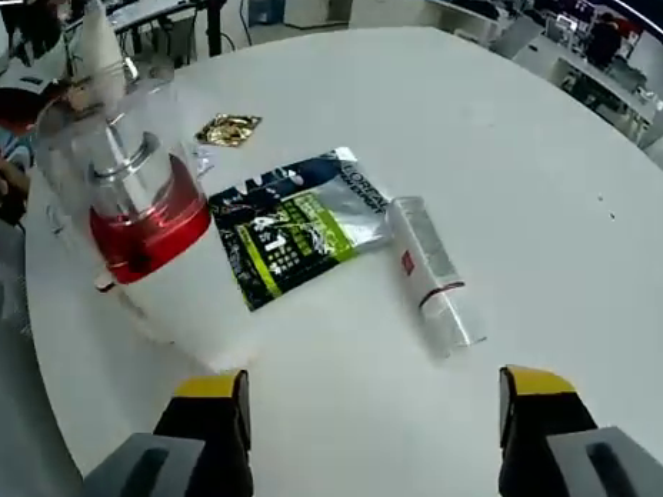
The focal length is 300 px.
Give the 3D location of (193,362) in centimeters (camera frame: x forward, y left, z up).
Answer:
(17.1, 9.1, -7.2)

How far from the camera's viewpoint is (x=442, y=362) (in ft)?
0.585

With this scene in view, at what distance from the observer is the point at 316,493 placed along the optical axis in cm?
12.9

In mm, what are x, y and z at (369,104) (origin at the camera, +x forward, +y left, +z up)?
(370, -46, 192)

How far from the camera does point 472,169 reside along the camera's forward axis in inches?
11.88

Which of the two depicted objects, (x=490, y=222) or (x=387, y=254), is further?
(x=490, y=222)

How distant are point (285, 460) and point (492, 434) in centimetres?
12.9

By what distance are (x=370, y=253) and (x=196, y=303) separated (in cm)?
14.9

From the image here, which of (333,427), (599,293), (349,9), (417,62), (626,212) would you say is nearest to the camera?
(333,427)

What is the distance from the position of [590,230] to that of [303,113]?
1.254 ft

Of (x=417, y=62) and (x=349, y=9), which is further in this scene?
(x=349, y=9)

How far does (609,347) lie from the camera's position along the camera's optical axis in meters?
0.175

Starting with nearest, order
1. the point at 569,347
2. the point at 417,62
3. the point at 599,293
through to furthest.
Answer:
1. the point at 569,347
2. the point at 599,293
3. the point at 417,62

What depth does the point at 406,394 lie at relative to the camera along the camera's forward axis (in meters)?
0.166

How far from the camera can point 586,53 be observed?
6.575 ft

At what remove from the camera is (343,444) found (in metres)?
0.148

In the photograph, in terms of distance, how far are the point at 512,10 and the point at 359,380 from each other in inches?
207.20

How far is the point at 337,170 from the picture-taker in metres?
0.278

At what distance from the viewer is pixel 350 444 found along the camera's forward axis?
14.8cm

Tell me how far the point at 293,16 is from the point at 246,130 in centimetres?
359.1

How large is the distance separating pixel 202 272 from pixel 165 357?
0.394ft

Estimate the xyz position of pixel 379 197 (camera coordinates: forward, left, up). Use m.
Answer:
(0.261, -0.042, 0.045)

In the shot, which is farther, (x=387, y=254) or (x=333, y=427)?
(x=387, y=254)
